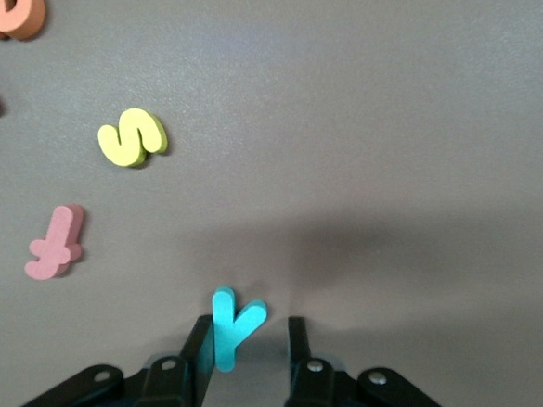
**Could you estimate how far the surface at 509,385 is from the camera in centimetres? No need to be exact.**
Approximately 16 centimeters.

**Could you estimate how far the surface at 280,296 is from the camera in centimetres? No need to be exact.**
Approximately 16 centimeters.

**Could you estimate how far the surface at 5,20 is from the camera in centimetres? No need to be exact.**
Approximately 14 centimeters.

**Could you estimate how far the surface at 482,246 is from the camera in centimetres? No need to be exact.**
Approximately 15 centimeters.

**Could you estimate how far the surface at 264,272 is from the camera in centimetres? No need to be exact.**
Approximately 16 centimeters.

**Could you estimate how far the surface at 48,94 is from the camera in centimetres? No need to be exact.**
Approximately 15 centimeters.

**Estimate how far from the lens the surface at 520,289 is. (Unit: centimetres) No need to be exact.**
Approximately 15 centimeters.

**Estimate the true distance between the surface at 482,246 and the surface at 264,272. (Unit: centimetres) No need to be exact.**
Approximately 9 centimeters.

